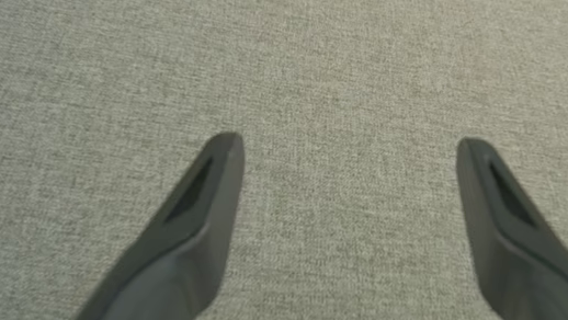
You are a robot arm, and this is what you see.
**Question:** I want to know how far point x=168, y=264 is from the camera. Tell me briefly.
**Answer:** 83 millimetres from the camera.

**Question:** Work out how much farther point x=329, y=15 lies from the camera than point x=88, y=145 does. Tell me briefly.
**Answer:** by 58 millimetres

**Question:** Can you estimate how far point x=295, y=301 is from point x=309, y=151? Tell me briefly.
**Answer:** Estimated: 53 millimetres.

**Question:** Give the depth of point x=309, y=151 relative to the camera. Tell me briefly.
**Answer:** Approximately 190 millimetres.

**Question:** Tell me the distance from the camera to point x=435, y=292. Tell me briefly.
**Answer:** Close to 171 millimetres.

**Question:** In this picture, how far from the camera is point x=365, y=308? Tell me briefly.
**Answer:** About 164 millimetres.

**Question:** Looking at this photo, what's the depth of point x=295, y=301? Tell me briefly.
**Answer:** Roughly 161 millimetres.

